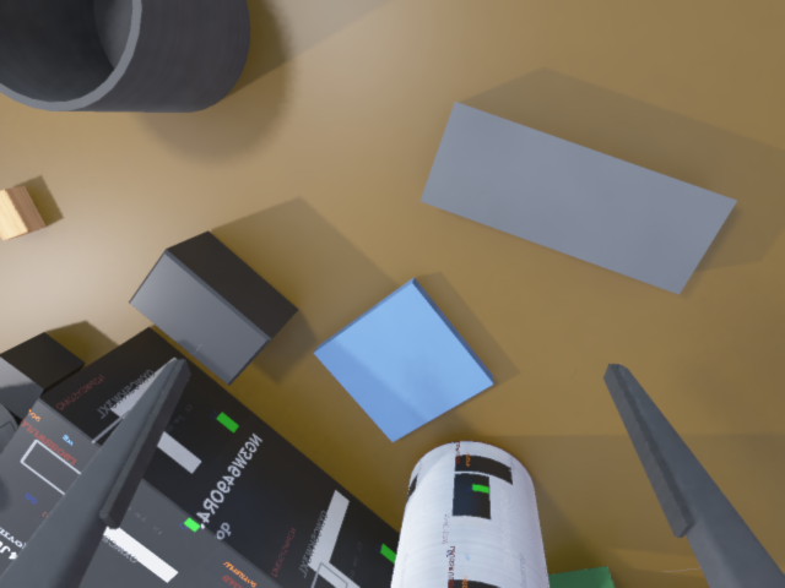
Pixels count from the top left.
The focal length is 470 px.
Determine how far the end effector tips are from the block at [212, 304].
13.6 cm
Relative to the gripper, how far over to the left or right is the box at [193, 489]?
left: 10.0 cm
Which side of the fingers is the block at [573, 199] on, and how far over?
right: 7.4 cm
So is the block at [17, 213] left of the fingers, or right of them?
left
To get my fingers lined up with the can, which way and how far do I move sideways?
right: 3.5 cm
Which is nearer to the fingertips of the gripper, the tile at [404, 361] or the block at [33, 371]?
the tile
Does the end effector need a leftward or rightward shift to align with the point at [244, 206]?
left
